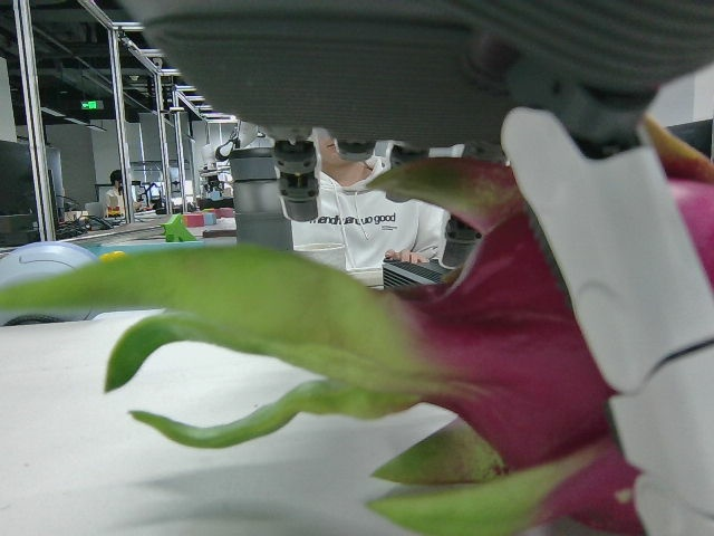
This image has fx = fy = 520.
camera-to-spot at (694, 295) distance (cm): 7
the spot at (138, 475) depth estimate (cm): 19
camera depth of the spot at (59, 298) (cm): 12
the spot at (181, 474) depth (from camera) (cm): 19
